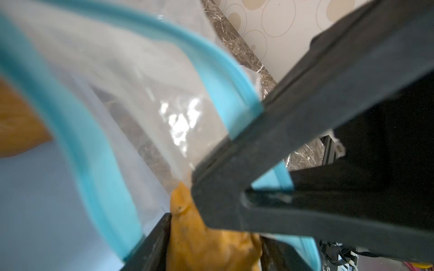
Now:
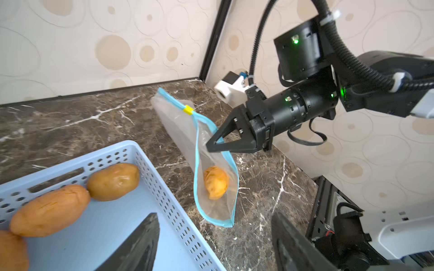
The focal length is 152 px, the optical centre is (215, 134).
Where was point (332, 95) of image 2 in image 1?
moved
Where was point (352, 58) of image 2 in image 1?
moved
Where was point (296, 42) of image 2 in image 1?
moved
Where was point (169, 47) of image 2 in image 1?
out of view
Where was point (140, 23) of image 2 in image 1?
out of view
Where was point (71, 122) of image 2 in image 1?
out of view
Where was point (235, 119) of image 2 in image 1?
moved
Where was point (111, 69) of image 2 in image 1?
out of view
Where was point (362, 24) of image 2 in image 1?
out of view
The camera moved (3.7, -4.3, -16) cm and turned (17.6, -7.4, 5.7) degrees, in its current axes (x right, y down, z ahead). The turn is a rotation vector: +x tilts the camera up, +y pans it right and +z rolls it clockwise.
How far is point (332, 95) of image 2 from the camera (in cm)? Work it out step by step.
Same point in image 1: it moved, so can't triangulate
Depth ≈ 20.7 cm
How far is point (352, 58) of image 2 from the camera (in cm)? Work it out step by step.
Same point in image 1: it moved, so can't triangulate
Depth ≈ 16.9 cm
